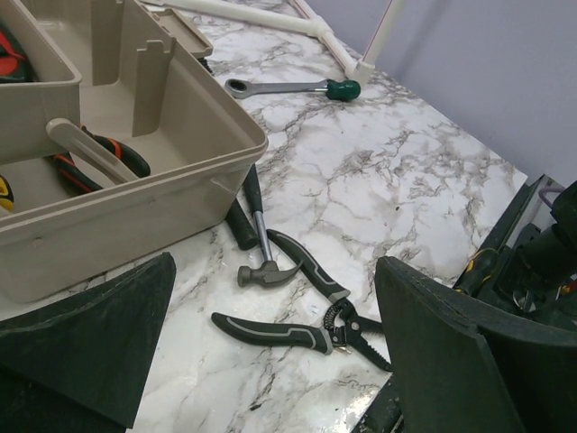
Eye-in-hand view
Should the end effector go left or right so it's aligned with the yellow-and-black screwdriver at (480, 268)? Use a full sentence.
Relative to my fingers, the yellow-and-black screwdriver at (480, 268) is on my right.

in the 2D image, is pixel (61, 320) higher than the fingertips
No.

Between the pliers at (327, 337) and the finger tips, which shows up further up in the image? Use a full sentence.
The finger tips are further up in the image.

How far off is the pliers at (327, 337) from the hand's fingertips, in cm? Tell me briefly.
The pliers at (327, 337) sit 17.9 cm from the gripper's fingertips.

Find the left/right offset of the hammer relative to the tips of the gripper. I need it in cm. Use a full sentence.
Lining my fingers up with the hammer takes a sideways move of 1.5 cm to the left.

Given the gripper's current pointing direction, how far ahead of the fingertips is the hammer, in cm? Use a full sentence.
The hammer lies ahead of the gripper tips, along the gripper axis, by 8.6 cm.

